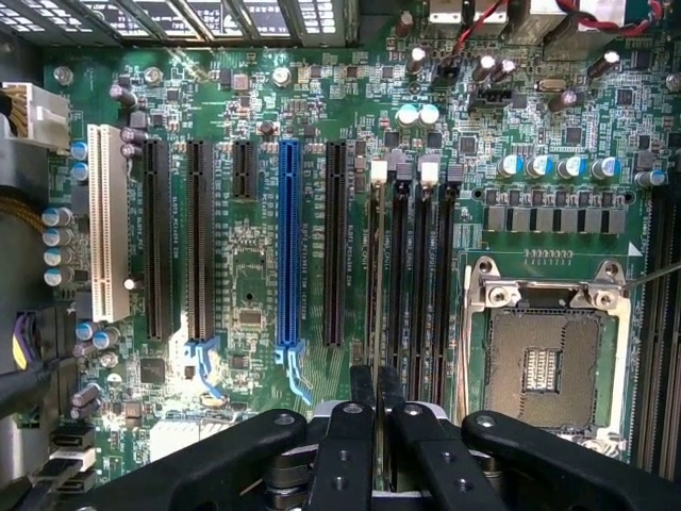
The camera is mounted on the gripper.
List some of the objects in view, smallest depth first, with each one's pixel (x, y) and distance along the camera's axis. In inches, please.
- white plastic connector: [495, 22], 6.4 in
- white plastic connector: [429, 170], 6.6 in
- white plastic connector: [378, 168], 6.6 in
- white plastic connector: [48, 114], 6.8 in
- white plastic connector: [109, 230], 7.0 in
- green motherboard: [329, 212], 7.1 in
- white plastic connector: [166, 437], 7.6 in
- white plastic connector: [87, 457], 7.8 in

